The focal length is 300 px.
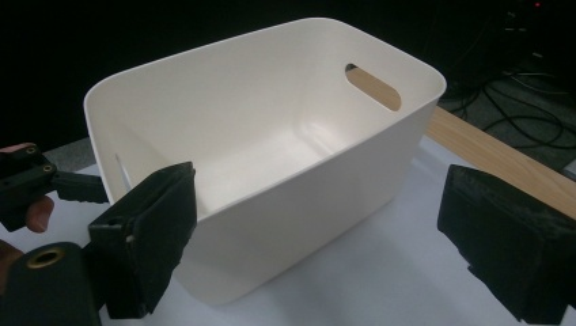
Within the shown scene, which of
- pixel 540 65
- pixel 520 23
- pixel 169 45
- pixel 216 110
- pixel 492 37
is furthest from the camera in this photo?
pixel 540 65

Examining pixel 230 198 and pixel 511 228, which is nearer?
pixel 511 228

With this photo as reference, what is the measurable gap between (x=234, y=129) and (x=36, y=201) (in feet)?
0.666

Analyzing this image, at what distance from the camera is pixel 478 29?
1.185 m

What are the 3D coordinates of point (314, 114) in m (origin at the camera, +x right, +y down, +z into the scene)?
(0.036, -0.064, 0.398)

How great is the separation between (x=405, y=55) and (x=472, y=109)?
1.418 m

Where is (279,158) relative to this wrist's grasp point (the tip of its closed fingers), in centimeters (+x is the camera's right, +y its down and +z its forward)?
(-2.0, -1.2, 27.1)

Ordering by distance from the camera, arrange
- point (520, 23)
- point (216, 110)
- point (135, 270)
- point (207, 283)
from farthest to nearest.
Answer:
point (520, 23), point (216, 110), point (207, 283), point (135, 270)

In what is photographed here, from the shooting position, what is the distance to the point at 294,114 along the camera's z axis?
0.402 meters

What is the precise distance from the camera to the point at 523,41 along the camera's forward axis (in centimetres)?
149.8

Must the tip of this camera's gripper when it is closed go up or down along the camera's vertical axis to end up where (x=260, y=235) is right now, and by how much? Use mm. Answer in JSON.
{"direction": "down", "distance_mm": 42}

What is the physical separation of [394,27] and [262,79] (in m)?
1.230

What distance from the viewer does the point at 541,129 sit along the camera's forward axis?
4.279ft

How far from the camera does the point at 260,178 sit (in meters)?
0.361

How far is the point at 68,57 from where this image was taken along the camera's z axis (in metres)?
0.977

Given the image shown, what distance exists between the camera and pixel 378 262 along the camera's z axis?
0.935 feet

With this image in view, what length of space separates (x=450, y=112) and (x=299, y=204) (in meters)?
1.475

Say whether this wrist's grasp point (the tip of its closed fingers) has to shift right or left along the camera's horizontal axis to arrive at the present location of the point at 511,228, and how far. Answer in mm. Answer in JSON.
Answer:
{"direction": "right", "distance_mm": 41}

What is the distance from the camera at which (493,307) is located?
0.255 m

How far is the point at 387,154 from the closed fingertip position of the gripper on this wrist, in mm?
136

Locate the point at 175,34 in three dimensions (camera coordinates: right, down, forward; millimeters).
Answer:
(-399, -458, 1051)

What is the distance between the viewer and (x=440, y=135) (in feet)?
1.426

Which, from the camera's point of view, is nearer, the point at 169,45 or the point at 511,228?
the point at 511,228

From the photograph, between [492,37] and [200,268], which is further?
[492,37]

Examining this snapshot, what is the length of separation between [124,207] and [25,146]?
0.218m

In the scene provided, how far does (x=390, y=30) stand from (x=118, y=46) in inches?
44.47

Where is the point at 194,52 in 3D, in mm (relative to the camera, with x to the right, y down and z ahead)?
(-88, -105, 281)
